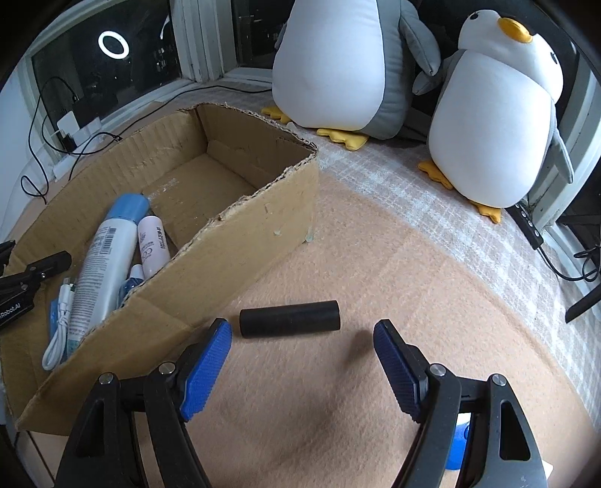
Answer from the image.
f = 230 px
Q: Find the depth of the cardboard box @ (239, 222).
Options: 4.8 centimetres | 8.7 centimetres
A: 8.7 centimetres
Q: Check if pixel (376, 384) is closer to camera than the blue cap @ (129, 207).
Options: Yes | No
A: Yes
Q: Can you tell how far the black cylinder @ (289, 319) is from the camera?
Options: 5.7 centimetres | 22.5 centimetres | 11.4 centimetres
A: 11.4 centimetres
Q: In terms of depth, which comes first from the camera: pixel (489, 243) or pixel (300, 336)?
Options: pixel (489, 243) | pixel (300, 336)
A: pixel (300, 336)
Q: How far back from the lens is the small pink tube @ (151, 244)?
Options: 22.4 centimetres | 40.2 centimetres | 12.5 centimetres
A: 12.5 centimetres
